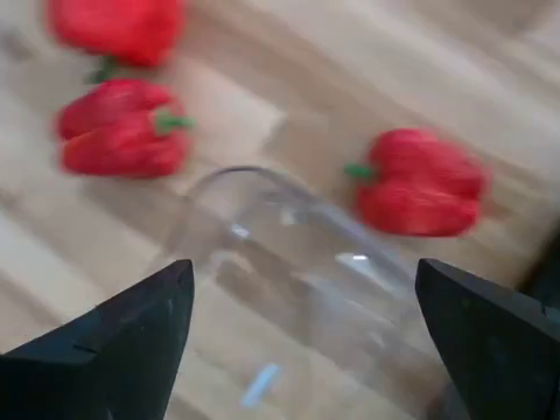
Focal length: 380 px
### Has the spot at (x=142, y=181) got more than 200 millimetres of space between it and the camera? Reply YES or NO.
YES

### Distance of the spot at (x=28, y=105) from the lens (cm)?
28.9 centimetres

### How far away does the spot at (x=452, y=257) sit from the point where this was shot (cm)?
27.2 centimetres

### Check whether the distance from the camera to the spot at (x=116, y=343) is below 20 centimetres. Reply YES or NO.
YES

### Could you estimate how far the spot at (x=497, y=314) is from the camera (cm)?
7.4 centimetres

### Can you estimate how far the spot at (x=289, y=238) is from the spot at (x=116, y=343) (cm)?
21.9 centimetres

